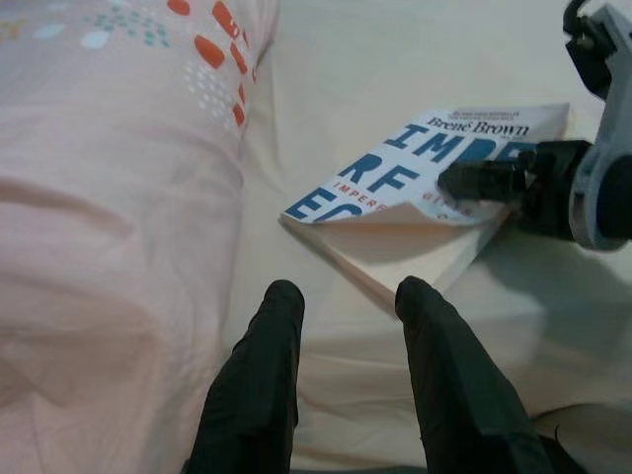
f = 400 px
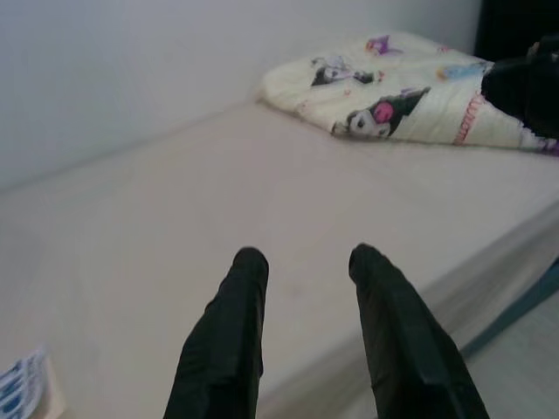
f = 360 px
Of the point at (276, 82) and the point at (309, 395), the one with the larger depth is the point at (276, 82).
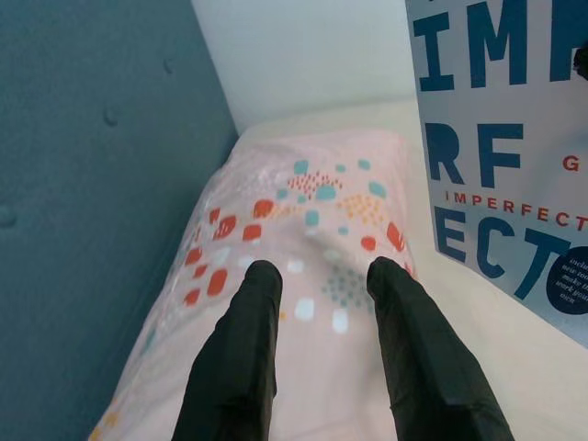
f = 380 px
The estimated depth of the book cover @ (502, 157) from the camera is 208 mm.
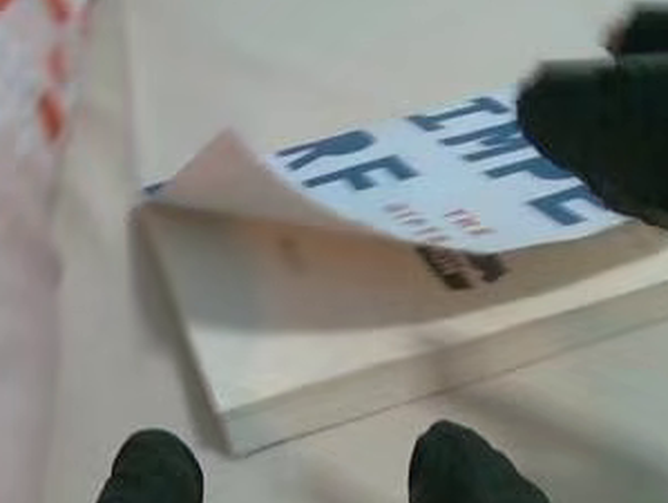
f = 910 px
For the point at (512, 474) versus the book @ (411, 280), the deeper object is the book @ (411, 280).
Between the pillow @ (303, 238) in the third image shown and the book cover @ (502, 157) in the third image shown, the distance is 244 mm.
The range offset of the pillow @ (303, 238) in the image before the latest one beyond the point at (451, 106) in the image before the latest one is 197 mm.
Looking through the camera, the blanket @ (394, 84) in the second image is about 963 mm away.
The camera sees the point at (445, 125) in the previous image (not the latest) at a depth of 236 mm.
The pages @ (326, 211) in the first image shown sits 305 mm from the camera.
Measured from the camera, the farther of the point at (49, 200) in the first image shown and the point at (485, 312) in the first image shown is the point at (485, 312) in the first image shown.
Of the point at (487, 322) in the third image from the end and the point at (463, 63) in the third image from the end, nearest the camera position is the point at (487, 322) in the third image from the end.
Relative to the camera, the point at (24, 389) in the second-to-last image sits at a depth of 354 mm.
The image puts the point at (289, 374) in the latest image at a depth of 286 mm.
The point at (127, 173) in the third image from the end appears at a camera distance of 905 mm.
